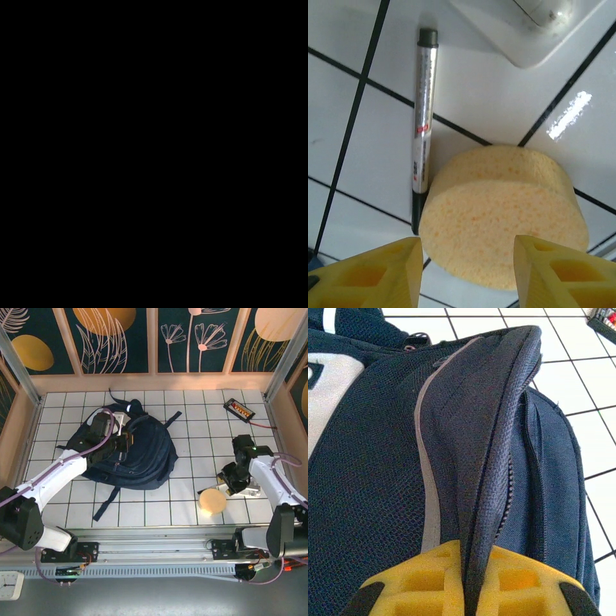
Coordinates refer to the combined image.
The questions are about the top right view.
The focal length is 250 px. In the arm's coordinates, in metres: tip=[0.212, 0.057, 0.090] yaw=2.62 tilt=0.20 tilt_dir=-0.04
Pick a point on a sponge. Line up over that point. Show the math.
Sponge: at (504, 215)
Where the gripper would land: (483, 171)
Offset right in the image: about 0.012 m
Offset up in the image: about -0.028 m
Image right, in the arm's axes = (cos(yaw), sin(yaw)) = (cos(2.62), sin(2.62)) = (-0.867, 0.498)
Image up, in the arm's axes = (-sin(yaw), cos(yaw)) = (-0.498, -0.867)
Move = offset right * image right + offset up * image up = 0.012 * (-0.867, 0.498) + (-0.028) * (-0.498, -0.867) = (0.004, 0.030) m
New position = tip + move = (0.212, 0.057) + (0.004, 0.030) = (0.216, 0.087) m
Length of the move = sqrt(0.004^2 + 0.030^2) = 0.030 m
Lined up before moving (within 0.02 m)? 0.030 >= 0.02, so no
